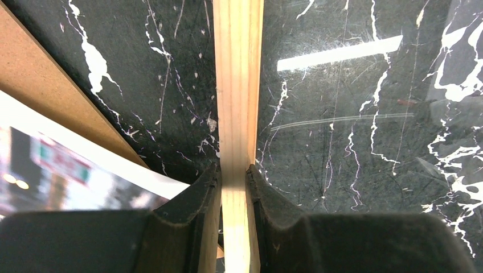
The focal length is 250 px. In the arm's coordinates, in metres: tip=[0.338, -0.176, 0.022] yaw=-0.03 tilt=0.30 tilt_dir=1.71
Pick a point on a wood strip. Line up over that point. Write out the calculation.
Wood strip: at (237, 13)
Spot straight below the gripper: (233, 168)
Gap right in the image ≈ 0.002 m
Gap up in the image ≈ 0.085 m
Image right, in the arm's axes = (cos(yaw), sin(yaw)) = (cos(-0.03), sin(-0.03)) = (1.000, -0.030)
Image up, in the arm's axes = (-sin(yaw), cos(yaw)) = (0.030, 1.000)
Move = gap right * image right + gap up * image up = 0.002 * (1.000, -0.030) + 0.085 * (0.030, 1.000) = (0.005, 0.085) m
New position = tip + move = (0.338, -0.176) + (0.005, 0.085) = (0.343, -0.091) m
Length of the move = sqrt(0.005^2 + 0.085^2) = 0.085 m
Lined up before moving (within 0.02 m)? 0.085 >= 0.02, so no
